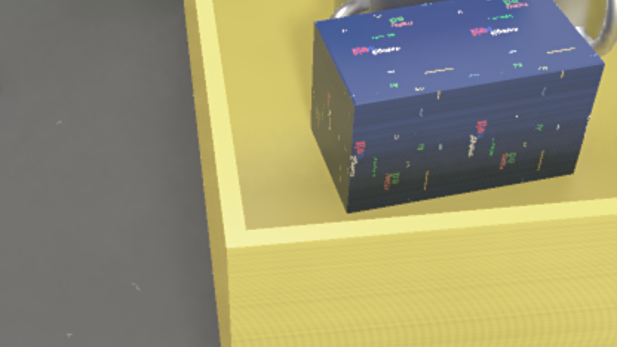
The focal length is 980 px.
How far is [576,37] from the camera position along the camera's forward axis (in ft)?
1.671

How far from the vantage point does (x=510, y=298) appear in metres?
0.317

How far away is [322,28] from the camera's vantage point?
0.512m

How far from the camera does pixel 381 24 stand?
0.515 meters

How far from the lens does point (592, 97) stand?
1.672 ft

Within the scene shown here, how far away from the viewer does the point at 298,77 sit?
1.982ft
